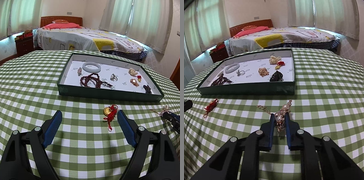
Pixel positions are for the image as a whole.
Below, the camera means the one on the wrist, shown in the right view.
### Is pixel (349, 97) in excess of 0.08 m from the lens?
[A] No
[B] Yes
B

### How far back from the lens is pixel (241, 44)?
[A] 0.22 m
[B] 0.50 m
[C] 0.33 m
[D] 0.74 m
D

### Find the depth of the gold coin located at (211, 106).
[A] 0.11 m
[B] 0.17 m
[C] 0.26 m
B

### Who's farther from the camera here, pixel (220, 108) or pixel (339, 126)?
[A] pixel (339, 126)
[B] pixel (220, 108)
B

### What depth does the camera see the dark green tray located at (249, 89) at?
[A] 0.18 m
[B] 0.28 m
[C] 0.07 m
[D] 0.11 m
A

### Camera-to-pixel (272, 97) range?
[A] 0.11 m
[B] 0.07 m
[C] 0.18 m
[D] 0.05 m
C

